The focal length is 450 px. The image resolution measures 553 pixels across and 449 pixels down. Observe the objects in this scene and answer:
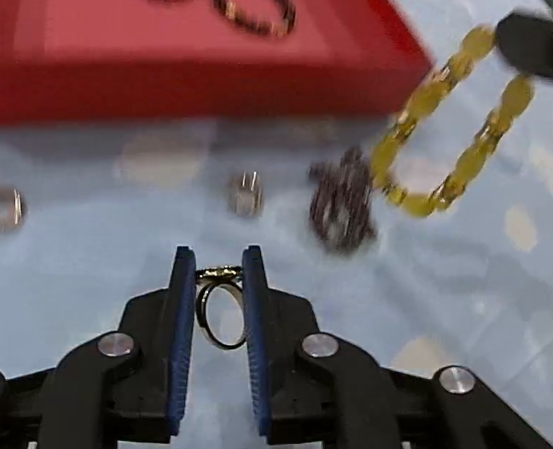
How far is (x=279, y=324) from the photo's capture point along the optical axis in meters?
0.094

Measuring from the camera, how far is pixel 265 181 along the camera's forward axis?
0.719 ft

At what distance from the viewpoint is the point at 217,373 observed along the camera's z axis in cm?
17.2

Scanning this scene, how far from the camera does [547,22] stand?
10.6 cm

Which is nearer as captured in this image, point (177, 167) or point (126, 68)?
point (126, 68)

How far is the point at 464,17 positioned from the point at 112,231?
1.290 feet

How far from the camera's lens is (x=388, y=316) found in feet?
0.692

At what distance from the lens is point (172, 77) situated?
182mm

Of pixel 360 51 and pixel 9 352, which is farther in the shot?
pixel 360 51

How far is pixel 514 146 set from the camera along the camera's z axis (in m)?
0.313

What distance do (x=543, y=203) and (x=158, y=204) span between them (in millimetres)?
274

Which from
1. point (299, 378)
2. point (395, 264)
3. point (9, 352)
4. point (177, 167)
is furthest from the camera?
point (395, 264)

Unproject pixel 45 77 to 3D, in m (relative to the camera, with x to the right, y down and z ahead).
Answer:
(-0.094, -0.058, 0.157)

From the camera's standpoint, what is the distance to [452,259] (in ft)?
0.789

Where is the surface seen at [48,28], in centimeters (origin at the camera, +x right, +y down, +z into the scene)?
(-12.9, -10.8, 21.1)

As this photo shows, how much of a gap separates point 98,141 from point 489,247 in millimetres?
229
